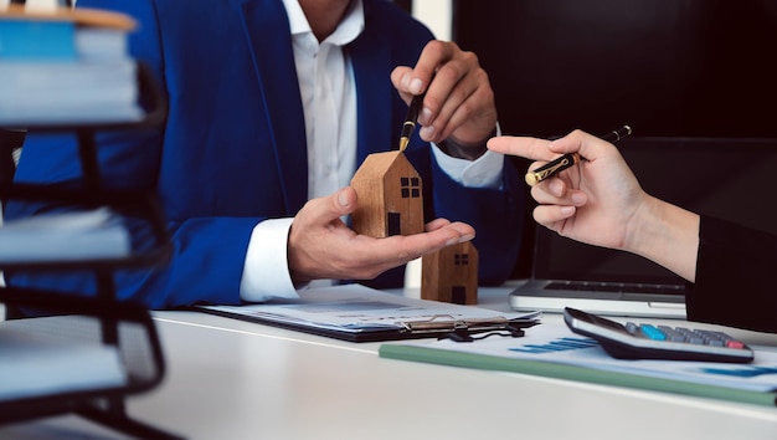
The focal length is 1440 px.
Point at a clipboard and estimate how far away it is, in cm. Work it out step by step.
Position in the image: (375, 317)
Opposite edges: (194, 307), (536, 322)
Span in the image = √((536 − 194)² + (322 − 307)²) = 342 px
Actual span ≈ 29.6 cm
Distance = focal length × actual span ÷ span in the image = 1440 × 29.6 ÷ 342 = 124.6 cm
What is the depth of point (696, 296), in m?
1.247
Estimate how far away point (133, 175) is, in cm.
149.3
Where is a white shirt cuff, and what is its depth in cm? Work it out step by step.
Position in the image: (267, 264)
Opposite edges: (261, 301), (273, 219)
Span in the image = √((273 − 261)² + (301 − 219)²) = 83 px
Actual span ≈ 7.7 cm
Distance = focal length × actual span ÷ span in the image = 1440 × 7.7 ÷ 83 = 133.6 cm
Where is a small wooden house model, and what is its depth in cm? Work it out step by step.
Position in the image: (387, 197)
Opposite edges: (385, 152), (390, 235)
Span in the image = √((390 − 385)² + (235 − 152)²) = 83 px
Actual span ≈ 7.4 cm
Distance = focal length × actual span ÷ span in the image = 1440 × 7.4 ÷ 83 = 128.4 cm
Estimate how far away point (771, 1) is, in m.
1.713
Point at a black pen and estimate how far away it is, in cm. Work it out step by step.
Position in the image: (570, 159)
Opposite edges: (526, 182), (631, 127)
Span in the image = √((631 − 526)² + (182 − 127)²) = 119 px
Actual span ≈ 10.2 cm
Distance = focal length × actual span ÷ span in the image = 1440 × 10.2 ÷ 119 = 123.4 cm
